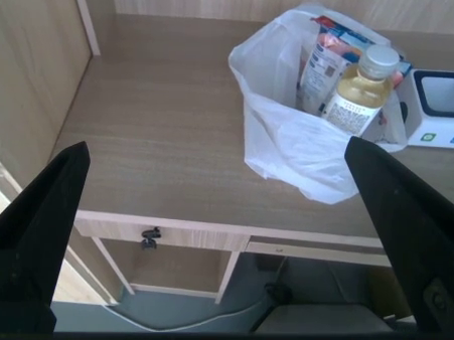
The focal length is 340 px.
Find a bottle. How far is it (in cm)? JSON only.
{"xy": [364, 87], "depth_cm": 39.2}
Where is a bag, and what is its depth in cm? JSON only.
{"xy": [296, 144], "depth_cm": 42.6}
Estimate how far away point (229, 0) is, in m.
0.660
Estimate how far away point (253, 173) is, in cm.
48.9
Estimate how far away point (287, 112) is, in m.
0.427
